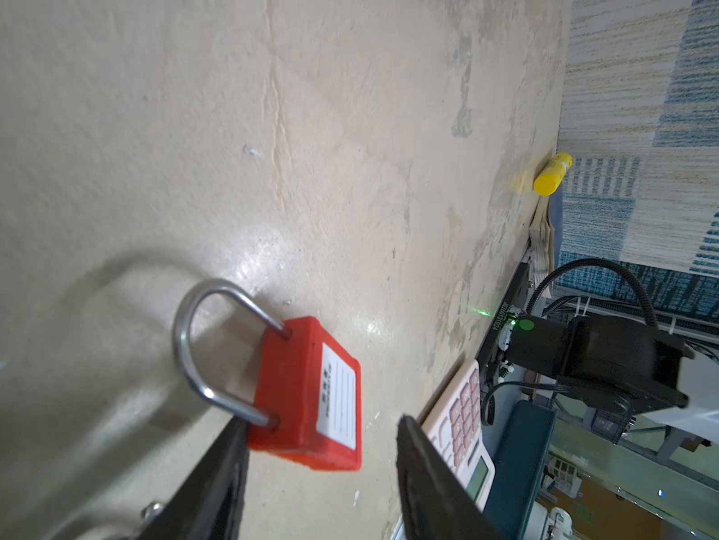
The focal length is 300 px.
**Question:** What's the distance to the red padlock at (307, 392) from the camera position?
A: 3.6 inches
B: 9.6 inches
C: 5.9 inches
**Answer:** A: 3.6 inches

**Question:** Say how far the point at (105, 176) is from the red padlock at (307, 392).
A: 3.0 inches
B: 1.7 inches
**Answer:** A: 3.0 inches

**Question:** Please compute the straight-line distance between the point at (653, 226) and the point at (377, 323).
A: 11.9 inches
B: 47.6 inches
C: 95.2 inches
D: 23.8 inches
**Answer:** D: 23.8 inches

